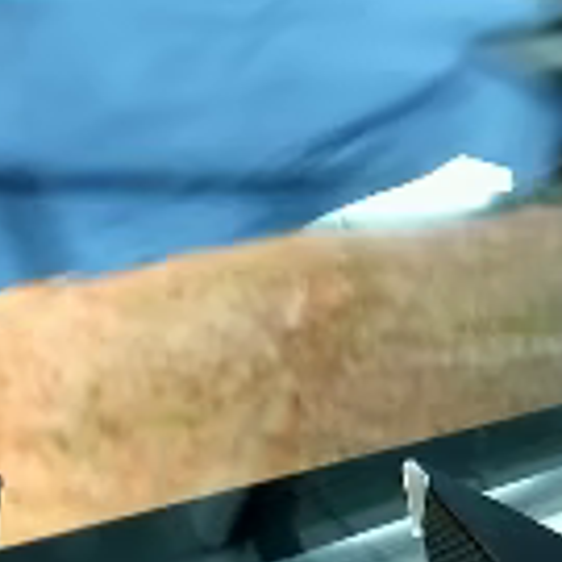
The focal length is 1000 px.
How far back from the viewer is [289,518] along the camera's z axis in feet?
1.68

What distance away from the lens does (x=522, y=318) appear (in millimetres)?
672

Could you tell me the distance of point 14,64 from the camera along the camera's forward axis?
0.41 meters

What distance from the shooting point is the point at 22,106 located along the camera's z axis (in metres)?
0.41

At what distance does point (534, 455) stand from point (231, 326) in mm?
280

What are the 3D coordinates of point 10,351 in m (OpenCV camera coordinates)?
(-0.112, 0.029, 0.406)

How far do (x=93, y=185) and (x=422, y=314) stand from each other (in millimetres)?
240

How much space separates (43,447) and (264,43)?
22.9 centimetres

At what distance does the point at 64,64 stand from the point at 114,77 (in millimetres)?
26

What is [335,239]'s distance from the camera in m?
0.55

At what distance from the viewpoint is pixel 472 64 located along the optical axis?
0.63 m

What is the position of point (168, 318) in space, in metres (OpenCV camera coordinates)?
(-0.052, 0.017, 0.465)

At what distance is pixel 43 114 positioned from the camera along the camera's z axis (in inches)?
16.53

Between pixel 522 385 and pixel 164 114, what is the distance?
0.33 meters

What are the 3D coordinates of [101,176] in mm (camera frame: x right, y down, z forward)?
(-79, -46, 439)

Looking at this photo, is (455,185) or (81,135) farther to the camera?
(455,185)

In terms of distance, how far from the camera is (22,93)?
414 mm

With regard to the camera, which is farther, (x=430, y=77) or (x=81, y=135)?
(x=430, y=77)

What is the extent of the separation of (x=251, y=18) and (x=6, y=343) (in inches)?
8.17

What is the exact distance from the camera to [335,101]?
54.3cm
